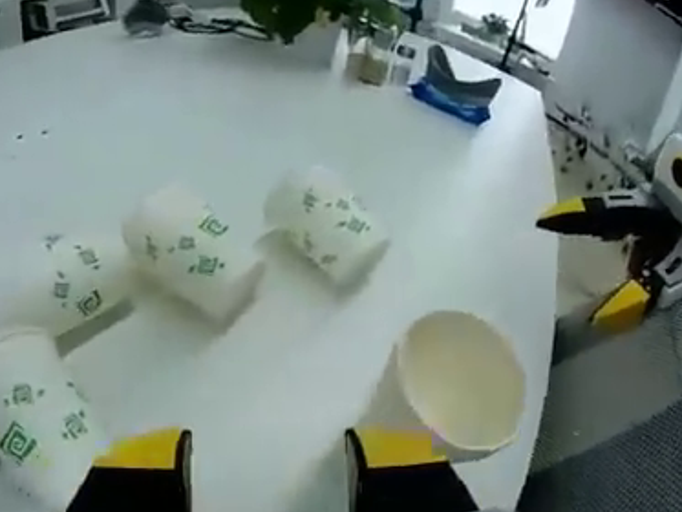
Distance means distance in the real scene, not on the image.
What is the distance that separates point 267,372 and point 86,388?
114 mm

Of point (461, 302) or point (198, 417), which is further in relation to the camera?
point (461, 302)

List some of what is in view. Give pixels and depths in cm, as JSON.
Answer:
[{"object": "upright paper cup", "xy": [459, 383], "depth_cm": 18.2}]

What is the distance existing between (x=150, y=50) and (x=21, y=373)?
75.1 cm

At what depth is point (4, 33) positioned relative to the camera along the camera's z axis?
141.9 cm

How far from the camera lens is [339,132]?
1.699ft

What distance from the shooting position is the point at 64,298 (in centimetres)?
17.0

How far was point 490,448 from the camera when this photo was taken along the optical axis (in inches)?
5.33

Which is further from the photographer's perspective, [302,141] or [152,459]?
[302,141]

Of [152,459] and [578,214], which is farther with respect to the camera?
[578,214]

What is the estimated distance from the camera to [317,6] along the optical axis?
2.064ft

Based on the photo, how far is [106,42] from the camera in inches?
25.72

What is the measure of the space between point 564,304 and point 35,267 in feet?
7.16

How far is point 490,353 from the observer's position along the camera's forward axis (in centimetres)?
17.9

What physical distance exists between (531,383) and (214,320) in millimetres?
259

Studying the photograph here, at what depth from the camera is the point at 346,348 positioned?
0.27 meters

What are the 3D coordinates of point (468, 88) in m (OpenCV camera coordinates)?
(0.267, -0.324, 0.691)

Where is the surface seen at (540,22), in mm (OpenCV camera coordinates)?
(2843, -3002, 3991)
